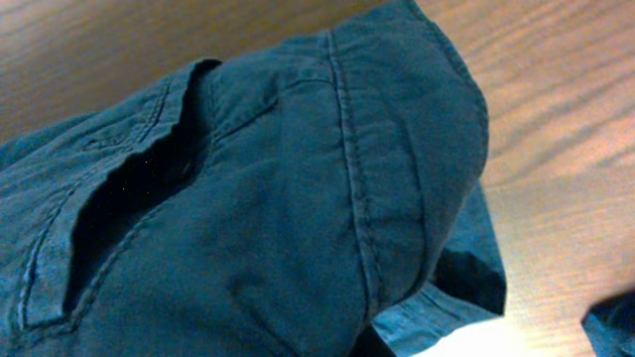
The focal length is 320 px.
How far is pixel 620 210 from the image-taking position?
8.08 inches

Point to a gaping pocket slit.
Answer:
(130,209)

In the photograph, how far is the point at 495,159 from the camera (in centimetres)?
20.5

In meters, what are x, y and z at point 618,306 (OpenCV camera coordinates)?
(0.214, 0.091, 0.225)

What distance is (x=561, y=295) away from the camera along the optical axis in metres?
0.23

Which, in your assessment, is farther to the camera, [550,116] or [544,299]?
[544,299]

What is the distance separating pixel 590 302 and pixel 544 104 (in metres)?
0.16

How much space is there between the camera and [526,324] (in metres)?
0.07

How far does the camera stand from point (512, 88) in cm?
18.9

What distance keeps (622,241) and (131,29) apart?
355mm

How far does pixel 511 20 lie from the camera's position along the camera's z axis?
0.18 meters

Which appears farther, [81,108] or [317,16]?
[81,108]

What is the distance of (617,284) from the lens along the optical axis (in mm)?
224

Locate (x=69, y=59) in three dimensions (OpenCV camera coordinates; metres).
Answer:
(-0.173, -0.083, 0.225)

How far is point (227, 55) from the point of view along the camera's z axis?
0.681 feet

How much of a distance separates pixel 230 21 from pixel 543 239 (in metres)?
0.25
